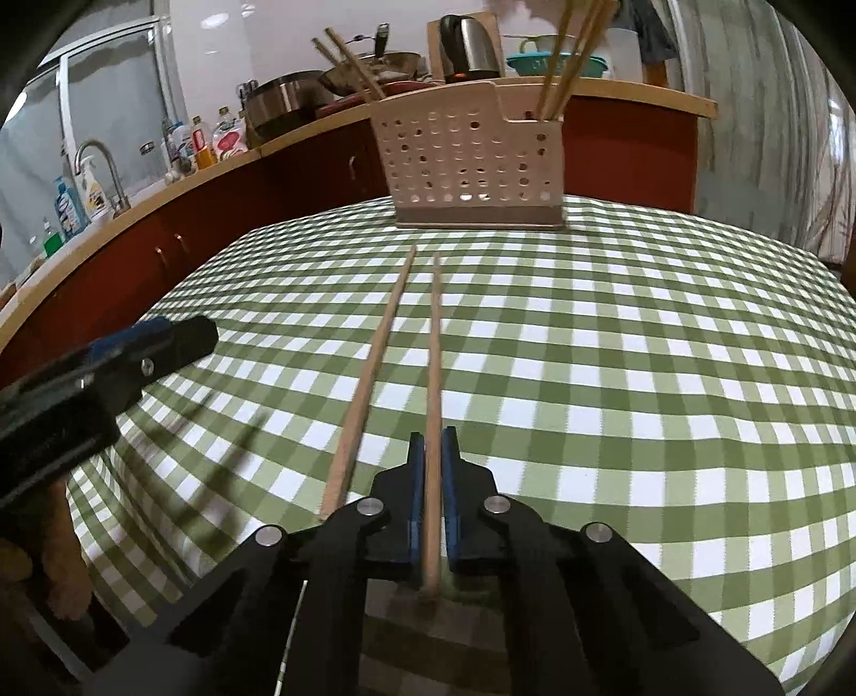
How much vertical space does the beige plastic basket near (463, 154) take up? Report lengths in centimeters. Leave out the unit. 13.7
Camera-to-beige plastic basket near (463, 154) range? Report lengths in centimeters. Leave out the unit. 25.6
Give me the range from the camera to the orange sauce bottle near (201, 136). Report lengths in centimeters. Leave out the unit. 79.3
